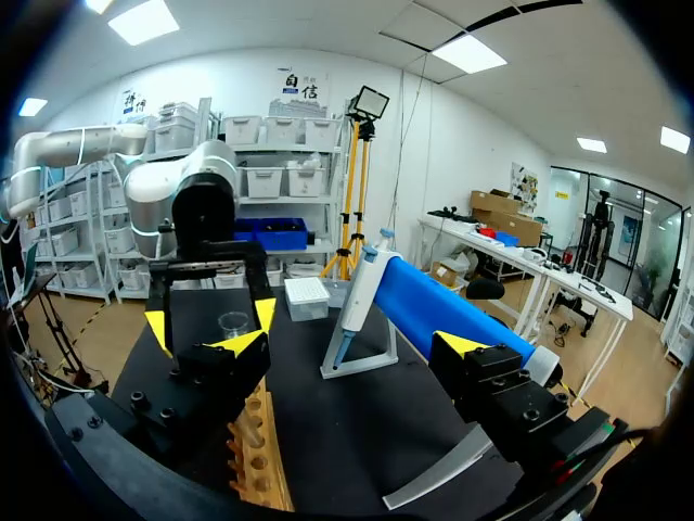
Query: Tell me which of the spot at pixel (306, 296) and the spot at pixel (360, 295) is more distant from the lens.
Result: The spot at pixel (306, 296).
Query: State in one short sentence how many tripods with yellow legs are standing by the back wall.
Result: There is one tripod with yellow legs.
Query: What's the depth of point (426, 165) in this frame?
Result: 8.6 ft.
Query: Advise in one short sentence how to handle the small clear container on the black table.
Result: Grip it gently by its sides and keep it upright, as it may be fragile.
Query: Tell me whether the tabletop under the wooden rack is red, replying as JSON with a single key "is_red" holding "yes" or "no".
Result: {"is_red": "no"}
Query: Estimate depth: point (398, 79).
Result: 7.0 ft.
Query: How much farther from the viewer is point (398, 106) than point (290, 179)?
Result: 2.1 ft.
